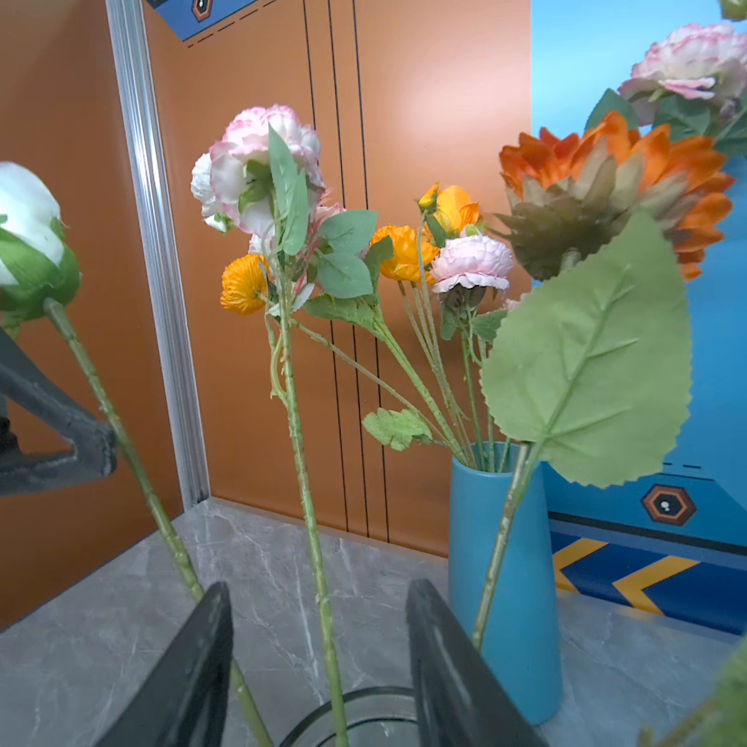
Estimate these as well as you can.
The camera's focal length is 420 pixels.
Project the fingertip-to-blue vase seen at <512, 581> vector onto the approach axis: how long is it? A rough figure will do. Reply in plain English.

165 millimetres.

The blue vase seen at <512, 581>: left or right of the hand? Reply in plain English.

Looks like right.

